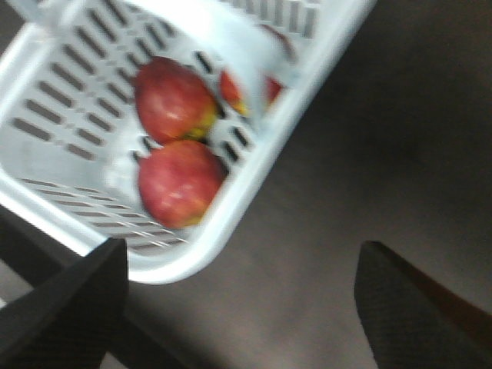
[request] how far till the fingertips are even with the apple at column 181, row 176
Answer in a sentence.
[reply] The remaining forward travel before the fingers are even with the apple at column 181, row 176 is 19.0 cm.
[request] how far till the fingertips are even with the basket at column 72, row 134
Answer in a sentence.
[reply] The remaining forward travel before the fingers are even with the basket at column 72, row 134 is 21.6 cm.
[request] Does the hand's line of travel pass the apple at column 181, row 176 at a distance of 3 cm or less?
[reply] No
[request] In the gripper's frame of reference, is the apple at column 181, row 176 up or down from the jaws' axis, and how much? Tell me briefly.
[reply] Shift 4.4 cm down.
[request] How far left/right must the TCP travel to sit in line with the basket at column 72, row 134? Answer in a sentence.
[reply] The left-right offset of the basket at column 72, row 134 with respect to the end effector is 14.7 cm to the left.
